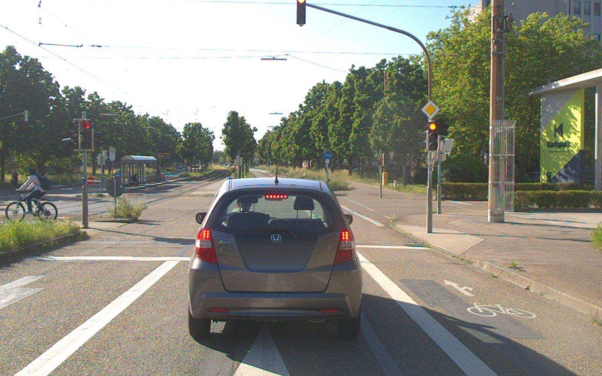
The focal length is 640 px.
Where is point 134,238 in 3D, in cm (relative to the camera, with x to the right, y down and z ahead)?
(-415, 121, 1585)

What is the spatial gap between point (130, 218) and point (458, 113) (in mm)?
39354

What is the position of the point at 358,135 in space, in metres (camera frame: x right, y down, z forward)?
(5.99, -5.19, 66.12)

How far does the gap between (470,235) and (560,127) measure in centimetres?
3731

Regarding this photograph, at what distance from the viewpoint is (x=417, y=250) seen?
47.4 feet

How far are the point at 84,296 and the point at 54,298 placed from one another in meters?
0.37

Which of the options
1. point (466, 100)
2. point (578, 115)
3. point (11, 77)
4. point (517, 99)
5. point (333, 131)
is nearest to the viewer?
point (578, 115)

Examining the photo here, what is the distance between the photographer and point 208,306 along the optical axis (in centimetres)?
566

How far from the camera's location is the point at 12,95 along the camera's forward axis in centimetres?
6388

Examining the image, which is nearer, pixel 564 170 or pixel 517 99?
pixel 564 170

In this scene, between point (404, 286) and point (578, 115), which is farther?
point (578, 115)

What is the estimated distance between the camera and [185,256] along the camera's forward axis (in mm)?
12427

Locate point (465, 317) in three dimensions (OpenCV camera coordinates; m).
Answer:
(1.89, 1.42, 7.34)

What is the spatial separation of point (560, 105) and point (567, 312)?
47.1 m

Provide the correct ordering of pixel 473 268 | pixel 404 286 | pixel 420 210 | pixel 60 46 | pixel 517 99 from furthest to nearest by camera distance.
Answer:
pixel 517 99 > pixel 420 210 > pixel 60 46 > pixel 473 268 > pixel 404 286

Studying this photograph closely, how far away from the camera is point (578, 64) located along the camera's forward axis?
52.2 metres

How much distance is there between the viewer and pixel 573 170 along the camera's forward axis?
49527 mm

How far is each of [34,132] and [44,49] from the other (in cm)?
5002

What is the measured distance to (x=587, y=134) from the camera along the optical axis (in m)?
52.4

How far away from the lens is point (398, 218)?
2511 centimetres

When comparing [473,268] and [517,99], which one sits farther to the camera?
[517,99]

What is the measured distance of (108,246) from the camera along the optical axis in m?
14.3

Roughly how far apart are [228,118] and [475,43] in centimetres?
2222
